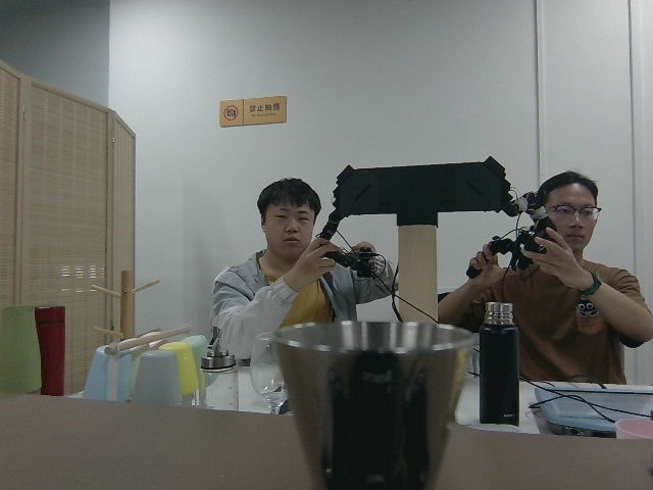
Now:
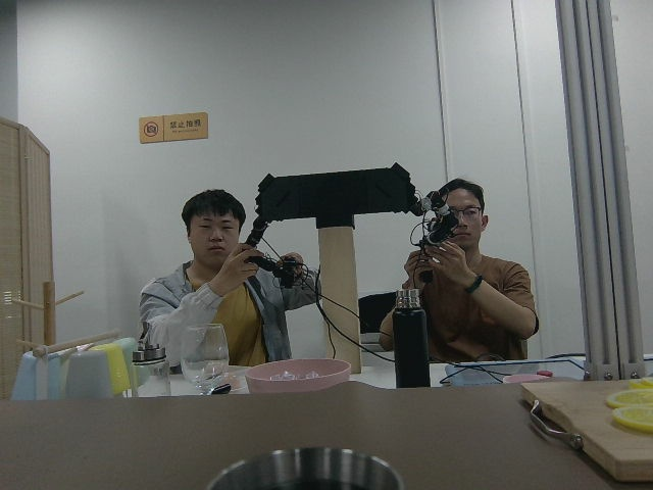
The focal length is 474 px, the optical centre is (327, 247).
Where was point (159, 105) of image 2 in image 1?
[239, 89]
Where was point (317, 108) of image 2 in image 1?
[399, 92]
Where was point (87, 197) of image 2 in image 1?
[168, 180]
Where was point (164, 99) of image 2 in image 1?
[245, 83]
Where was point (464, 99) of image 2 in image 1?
[564, 83]
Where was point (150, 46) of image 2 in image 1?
[233, 29]
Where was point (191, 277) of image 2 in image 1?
[264, 267]
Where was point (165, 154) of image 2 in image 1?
[244, 139]
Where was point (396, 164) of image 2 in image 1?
[490, 159]
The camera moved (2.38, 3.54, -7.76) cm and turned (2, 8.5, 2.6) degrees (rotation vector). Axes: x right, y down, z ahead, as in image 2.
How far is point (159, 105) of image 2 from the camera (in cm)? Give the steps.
In image 1: (239, 89)
Lens distortion: small
Without the rotation = (239, 89) rotated by (-2, -8.5, -2.6) degrees = (158, 107)
Parallax in y = 107 - 105 = 2 px, too small to triangulate
Depth ≈ 271.5 cm
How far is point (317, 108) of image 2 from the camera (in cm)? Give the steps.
In image 1: (399, 92)
Lens distortion: small
Without the rotation = (399, 92) rotated by (-2, -8.5, -2.6) degrees = (321, 110)
Parallax in x = 321 - 317 = 4 px, too small to triangulate
Depth ≈ 264.2 cm
